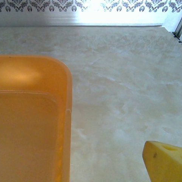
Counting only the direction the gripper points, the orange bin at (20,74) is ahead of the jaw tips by 0.138 metres.
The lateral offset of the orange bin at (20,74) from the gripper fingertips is 0.071 metres left.
